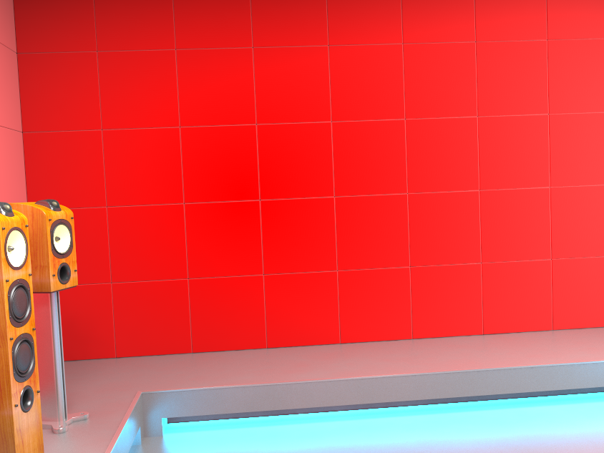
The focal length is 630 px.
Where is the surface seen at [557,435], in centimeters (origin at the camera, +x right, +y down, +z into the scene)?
(130, 106, 323)

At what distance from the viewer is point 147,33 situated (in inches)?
161

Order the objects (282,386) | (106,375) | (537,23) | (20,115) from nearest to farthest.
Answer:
1. (282,386)
2. (106,375)
3. (20,115)
4. (537,23)

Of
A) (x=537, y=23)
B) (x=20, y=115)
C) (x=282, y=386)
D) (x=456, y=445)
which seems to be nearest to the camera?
(x=456, y=445)

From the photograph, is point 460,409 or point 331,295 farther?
point 331,295

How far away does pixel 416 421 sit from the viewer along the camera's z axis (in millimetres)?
3505

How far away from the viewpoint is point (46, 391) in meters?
2.94

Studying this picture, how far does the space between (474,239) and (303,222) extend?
119 centimetres

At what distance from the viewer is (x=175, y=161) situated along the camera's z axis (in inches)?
163

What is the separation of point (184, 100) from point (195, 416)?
6.52 ft

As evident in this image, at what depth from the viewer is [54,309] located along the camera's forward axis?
2912mm

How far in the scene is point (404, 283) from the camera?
433cm

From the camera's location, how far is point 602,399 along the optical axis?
3.73 m

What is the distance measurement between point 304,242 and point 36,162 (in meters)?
1.81

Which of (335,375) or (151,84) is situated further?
(151,84)

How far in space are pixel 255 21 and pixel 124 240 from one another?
1.67 metres

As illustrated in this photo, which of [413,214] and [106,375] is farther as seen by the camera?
[413,214]

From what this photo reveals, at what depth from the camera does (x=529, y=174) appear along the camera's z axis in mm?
4379

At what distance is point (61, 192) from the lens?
4.09 m

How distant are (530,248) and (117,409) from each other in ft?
9.52

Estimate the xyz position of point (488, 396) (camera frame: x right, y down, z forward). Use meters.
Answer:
(1.12, 1.02, 3.80)

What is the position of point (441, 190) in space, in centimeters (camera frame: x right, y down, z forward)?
(95, -24, 433)

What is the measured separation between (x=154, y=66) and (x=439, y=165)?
2.00 metres
